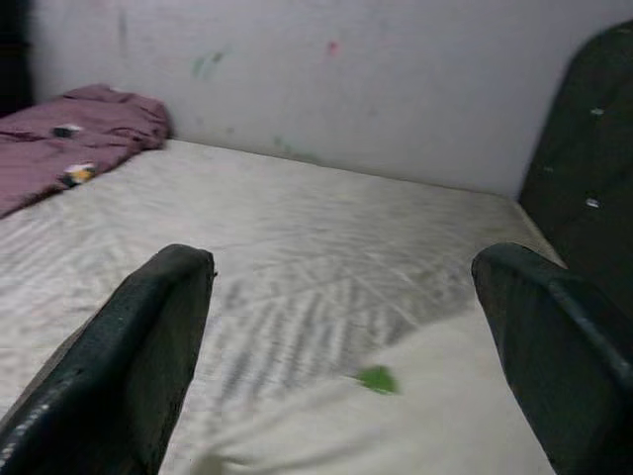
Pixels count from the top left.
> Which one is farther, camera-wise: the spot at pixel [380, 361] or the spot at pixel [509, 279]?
spot at pixel [380, 361]
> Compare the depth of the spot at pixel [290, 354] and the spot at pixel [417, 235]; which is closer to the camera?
spot at pixel [290, 354]
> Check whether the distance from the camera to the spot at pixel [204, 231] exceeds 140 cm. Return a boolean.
false
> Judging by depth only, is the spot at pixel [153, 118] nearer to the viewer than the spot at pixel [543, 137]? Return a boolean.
false
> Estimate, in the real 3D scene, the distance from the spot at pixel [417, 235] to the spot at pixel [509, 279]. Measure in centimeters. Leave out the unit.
92.3
